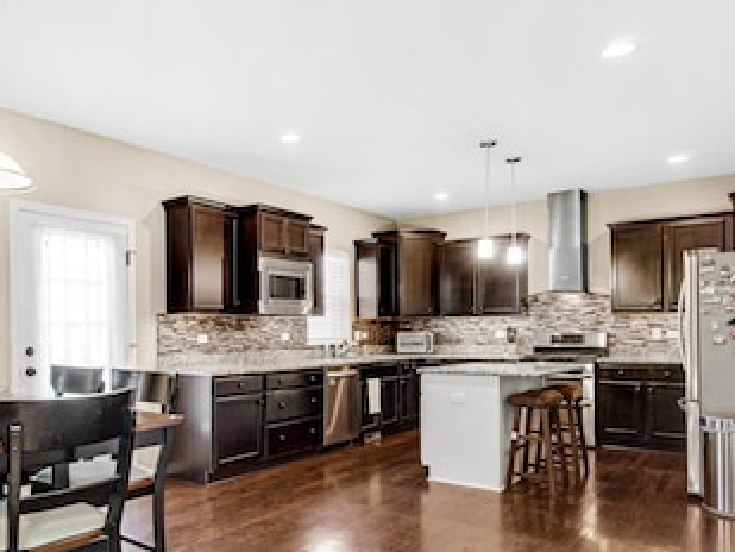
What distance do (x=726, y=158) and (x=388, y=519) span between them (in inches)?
185

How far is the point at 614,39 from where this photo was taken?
12.4ft

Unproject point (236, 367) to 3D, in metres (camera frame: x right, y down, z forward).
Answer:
(-1.18, 0.81, 5.46)

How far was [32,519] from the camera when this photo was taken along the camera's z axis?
5.88ft

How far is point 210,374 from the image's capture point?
477 cm

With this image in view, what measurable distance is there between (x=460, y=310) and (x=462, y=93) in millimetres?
3998

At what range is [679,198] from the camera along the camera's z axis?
7335 mm

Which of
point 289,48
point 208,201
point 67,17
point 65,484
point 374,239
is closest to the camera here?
point 65,484

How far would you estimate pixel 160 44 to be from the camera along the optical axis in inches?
132

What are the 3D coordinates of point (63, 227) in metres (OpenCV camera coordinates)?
(-2.21, -0.35, 4.34)

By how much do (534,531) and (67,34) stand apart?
3.72 m

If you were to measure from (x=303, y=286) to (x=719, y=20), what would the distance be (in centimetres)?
376

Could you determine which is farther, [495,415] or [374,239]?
[374,239]

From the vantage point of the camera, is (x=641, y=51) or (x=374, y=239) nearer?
(x=641, y=51)

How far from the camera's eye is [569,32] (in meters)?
3.63

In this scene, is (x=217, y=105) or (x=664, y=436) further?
(x=664, y=436)

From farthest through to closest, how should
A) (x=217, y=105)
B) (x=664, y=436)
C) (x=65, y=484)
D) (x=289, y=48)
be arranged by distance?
(x=664, y=436) > (x=217, y=105) > (x=289, y=48) > (x=65, y=484)

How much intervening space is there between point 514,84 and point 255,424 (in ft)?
10.3

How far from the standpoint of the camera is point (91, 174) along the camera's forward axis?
4.59 m

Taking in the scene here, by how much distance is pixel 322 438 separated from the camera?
5.92m

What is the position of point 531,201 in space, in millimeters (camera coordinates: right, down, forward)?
(1822, -836, 8019)

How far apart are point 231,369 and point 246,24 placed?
2.80m

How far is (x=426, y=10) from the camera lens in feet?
10.7
